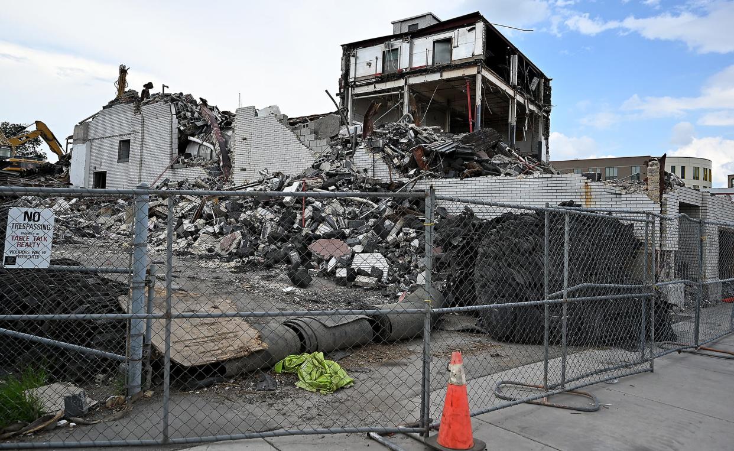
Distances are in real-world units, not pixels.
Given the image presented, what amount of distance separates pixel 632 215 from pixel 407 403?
8.00 m

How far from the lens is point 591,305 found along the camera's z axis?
7.04 meters

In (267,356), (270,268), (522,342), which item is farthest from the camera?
(270,268)

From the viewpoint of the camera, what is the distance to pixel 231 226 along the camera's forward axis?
12.7 meters

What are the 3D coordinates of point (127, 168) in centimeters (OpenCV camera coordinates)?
(-1133, -269, 2239)

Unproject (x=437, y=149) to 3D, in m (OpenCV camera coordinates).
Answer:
(2.12, -2.31, 14.30)

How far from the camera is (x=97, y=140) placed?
78.1 feet

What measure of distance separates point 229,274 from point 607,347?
6.95 metres

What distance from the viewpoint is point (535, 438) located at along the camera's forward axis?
3.57 m

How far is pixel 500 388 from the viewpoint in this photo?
4652 millimetres

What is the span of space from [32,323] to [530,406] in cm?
463

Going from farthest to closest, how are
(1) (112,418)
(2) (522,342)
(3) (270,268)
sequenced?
(3) (270,268) → (2) (522,342) → (1) (112,418)

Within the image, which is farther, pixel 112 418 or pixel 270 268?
pixel 270 268

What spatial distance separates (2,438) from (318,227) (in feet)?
29.5

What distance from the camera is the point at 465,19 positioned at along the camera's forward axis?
2264cm

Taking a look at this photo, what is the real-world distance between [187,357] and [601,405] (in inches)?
149

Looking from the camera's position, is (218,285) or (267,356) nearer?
(267,356)

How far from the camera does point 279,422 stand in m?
3.74

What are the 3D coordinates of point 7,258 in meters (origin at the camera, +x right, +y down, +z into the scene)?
(-2.42, 0.22, 3.19)

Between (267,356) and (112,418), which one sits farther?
(267,356)

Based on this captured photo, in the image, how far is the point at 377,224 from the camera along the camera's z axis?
1177 centimetres

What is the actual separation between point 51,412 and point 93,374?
77 centimetres

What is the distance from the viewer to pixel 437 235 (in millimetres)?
9586
